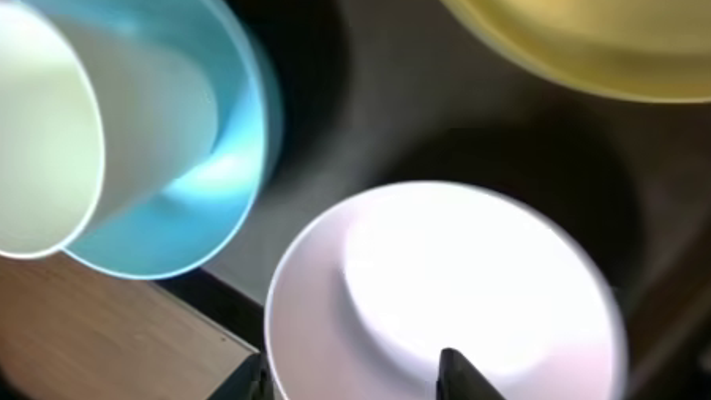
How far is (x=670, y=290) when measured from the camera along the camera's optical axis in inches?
7.58

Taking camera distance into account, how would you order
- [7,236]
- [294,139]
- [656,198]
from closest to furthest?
[7,236] < [656,198] < [294,139]

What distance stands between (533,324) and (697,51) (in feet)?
0.358

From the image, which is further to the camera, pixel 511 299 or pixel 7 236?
pixel 511 299

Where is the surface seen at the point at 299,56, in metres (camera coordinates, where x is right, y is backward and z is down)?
(-0.023, -0.206, -0.058)

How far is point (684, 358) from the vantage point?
0.196 metres

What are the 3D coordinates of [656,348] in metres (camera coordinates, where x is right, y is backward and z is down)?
(0.116, -0.198, 0.057)

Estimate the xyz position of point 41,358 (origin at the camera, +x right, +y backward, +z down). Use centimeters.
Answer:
(-17.3, -27.6, 8.7)

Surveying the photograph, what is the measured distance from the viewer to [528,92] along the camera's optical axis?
19.0cm

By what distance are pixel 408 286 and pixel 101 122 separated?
0.431ft

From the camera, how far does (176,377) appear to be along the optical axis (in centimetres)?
25.7

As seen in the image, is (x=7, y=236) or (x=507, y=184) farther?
(x=507, y=184)

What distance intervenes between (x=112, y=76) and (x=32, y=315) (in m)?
0.197

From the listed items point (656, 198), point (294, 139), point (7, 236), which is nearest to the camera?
point (7, 236)

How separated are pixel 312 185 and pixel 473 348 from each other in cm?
9.3

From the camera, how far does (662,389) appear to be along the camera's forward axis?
0.659 feet

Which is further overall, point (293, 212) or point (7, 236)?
point (293, 212)

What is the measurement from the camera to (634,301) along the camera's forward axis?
0.196 meters

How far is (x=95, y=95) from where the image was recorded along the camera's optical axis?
0.130 m

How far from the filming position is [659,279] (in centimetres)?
19.3

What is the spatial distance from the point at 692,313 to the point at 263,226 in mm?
173

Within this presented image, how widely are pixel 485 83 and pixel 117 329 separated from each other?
0.214 metres

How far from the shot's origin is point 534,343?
19.3 cm
